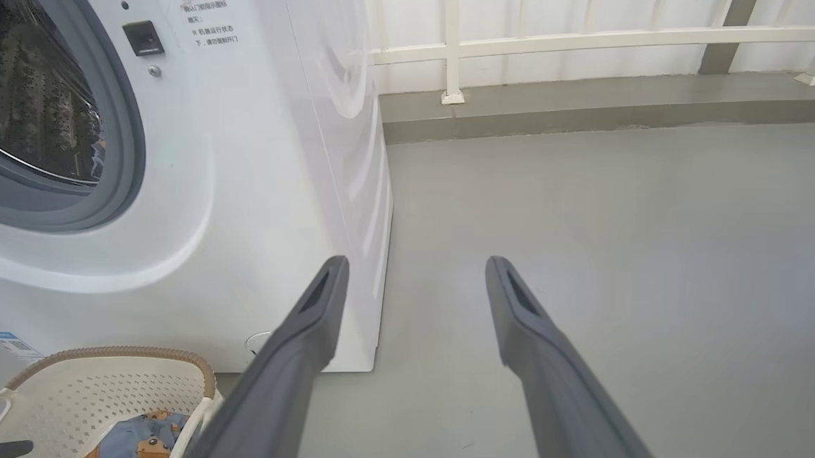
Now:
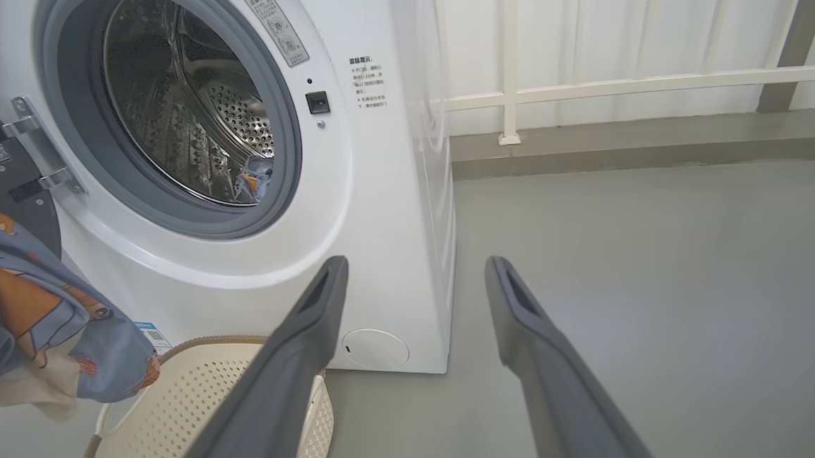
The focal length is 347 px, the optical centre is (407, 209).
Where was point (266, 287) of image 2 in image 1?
[135, 288]
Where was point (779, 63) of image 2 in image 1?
[725, 23]
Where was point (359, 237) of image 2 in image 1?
[238, 222]
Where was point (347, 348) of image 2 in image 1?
[253, 351]
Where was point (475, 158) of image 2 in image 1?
[415, 119]
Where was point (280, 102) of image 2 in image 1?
[90, 39]
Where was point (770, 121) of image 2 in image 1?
[711, 84]
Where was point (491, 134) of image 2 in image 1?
[433, 92]
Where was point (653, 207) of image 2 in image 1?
[596, 172]
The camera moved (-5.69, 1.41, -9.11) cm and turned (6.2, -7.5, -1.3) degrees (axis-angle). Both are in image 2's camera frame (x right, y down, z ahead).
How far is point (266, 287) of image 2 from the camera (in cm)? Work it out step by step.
Same point in image 1: (135, 288)
Lens distortion: too large to triangulate
Estimated depth ~ 50.3 cm
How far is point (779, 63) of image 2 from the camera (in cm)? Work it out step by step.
Same point in image 1: (725, 23)
Lens distortion: too large to triangulate
Estimated depth ~ 97.1 cm
